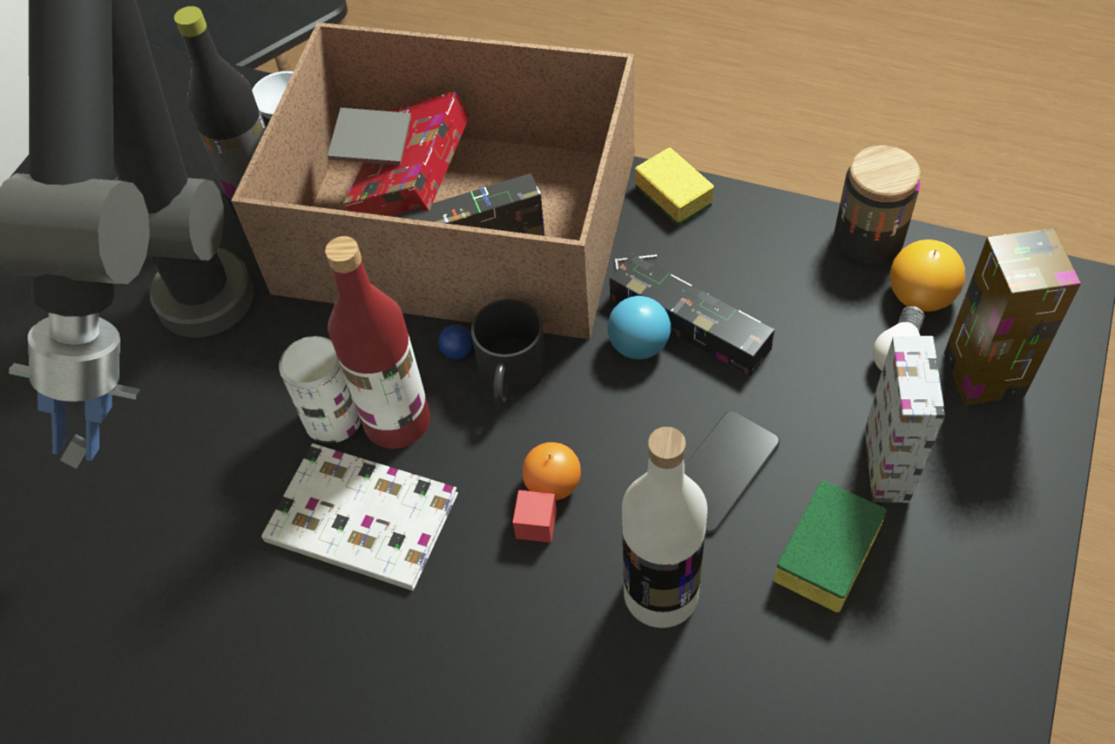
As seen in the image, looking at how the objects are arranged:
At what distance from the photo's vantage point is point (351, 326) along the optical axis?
3.781ft

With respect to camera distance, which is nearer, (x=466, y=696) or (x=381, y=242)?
(x=466, y=696)

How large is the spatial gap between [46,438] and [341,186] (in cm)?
47.8

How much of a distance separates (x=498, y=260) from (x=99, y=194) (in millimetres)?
440

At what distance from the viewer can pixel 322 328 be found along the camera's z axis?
1.422 m

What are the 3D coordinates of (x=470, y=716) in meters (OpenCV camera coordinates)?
(-0.084, 0.334, 1.148)

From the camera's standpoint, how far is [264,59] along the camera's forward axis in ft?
7.300

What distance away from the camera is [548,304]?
135.1cm

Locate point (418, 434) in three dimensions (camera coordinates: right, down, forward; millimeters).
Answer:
(-155, 69, 1321)

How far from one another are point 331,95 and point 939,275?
0.793 m

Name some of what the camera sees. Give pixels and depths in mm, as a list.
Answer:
- cube [535,516]: 1223 mm
- phone [729,463]: 1278 mm

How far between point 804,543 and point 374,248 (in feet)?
1.866

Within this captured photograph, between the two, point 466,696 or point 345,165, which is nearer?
point 466,696

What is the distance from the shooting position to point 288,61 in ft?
9.451

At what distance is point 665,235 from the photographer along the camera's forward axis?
1.472m

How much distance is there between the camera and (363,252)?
134.3cm

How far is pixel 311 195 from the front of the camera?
1.521 meters

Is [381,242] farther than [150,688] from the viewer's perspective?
Yes
